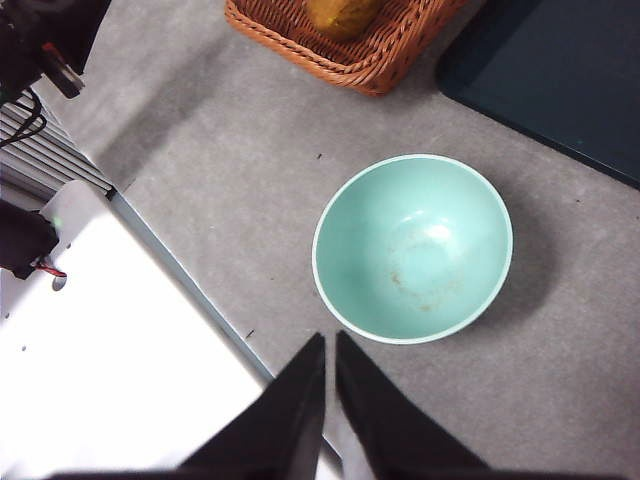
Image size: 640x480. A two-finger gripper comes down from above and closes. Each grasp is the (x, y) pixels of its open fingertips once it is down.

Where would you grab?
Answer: [[339, 185], [395, 242]]

